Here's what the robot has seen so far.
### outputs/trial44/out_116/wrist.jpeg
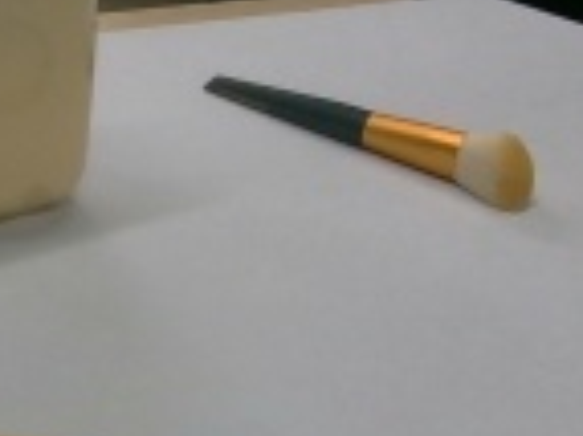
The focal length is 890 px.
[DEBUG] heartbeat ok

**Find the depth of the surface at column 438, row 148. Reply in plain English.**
The surface at column 438, row 148 sits about 16.2 in away.

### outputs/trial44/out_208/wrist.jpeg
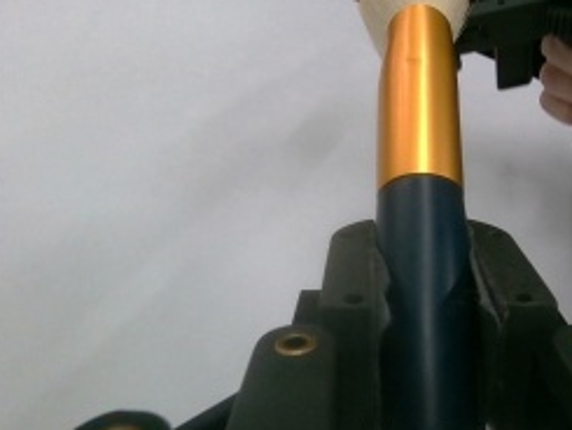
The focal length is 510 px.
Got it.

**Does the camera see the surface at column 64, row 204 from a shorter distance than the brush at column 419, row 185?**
Nope

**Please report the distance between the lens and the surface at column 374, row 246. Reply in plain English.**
3.3 in or so.

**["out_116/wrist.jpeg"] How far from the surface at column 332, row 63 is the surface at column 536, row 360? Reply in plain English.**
I get 11.5 in.

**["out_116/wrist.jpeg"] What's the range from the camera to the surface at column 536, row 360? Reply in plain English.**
The camera is 11.9 in from the surface at column 536, row 360.

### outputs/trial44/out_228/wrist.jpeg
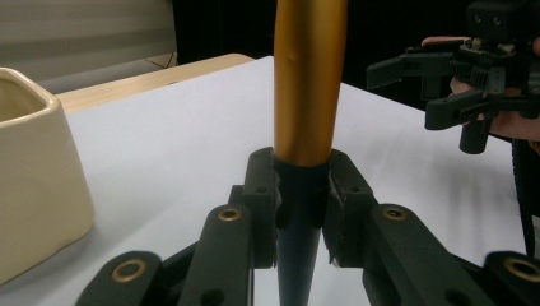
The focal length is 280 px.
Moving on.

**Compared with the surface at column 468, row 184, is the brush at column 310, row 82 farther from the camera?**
Nope

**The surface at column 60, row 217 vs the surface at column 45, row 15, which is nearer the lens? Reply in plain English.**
The closer one is the surface at column 60, row 217.

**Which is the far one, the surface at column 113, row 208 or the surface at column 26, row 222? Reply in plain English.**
I think the surface at column 113, row 208.

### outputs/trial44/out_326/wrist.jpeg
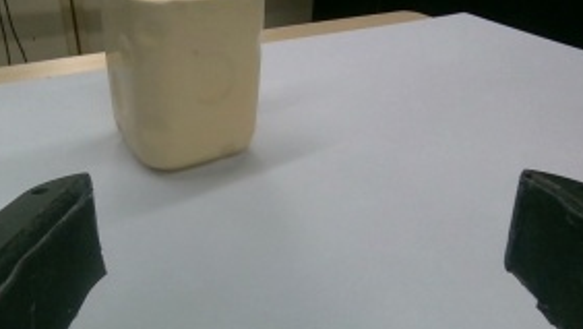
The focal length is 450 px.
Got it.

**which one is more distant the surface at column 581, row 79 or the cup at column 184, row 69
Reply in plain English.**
The surface at column 581, row 79 is deeper.

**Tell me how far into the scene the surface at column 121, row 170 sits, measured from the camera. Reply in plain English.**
The surface at column 121, row 170 sits about 11.0 in away.

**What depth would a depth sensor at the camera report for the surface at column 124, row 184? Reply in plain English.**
About 10.5 in.

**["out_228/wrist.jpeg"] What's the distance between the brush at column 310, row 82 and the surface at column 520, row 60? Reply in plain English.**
That's roughly 10.0 in.

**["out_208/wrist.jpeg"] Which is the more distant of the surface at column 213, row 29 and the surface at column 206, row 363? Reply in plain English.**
The surface at column 213, row 29 is the more distant one.

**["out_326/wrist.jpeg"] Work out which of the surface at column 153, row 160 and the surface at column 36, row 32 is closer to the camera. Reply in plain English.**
The surface at column 153, row 160 is nearer.

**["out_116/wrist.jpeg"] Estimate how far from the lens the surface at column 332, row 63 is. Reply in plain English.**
21.7 in or so.

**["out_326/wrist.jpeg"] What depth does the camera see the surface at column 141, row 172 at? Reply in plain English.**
11.0 in.

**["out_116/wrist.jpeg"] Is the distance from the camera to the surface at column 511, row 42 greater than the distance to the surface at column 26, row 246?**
Yep

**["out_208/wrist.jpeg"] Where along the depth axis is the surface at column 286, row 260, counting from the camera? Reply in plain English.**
Approximately 9.3 in.

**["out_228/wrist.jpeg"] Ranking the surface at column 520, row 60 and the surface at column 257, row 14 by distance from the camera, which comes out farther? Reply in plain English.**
The surface at column 257, row 14 is the more distant one.

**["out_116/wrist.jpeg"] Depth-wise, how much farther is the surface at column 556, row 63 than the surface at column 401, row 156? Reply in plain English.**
Around 7.9 in, I think.

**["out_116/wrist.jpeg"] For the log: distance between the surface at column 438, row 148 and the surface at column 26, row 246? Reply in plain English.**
approx 7.6 in

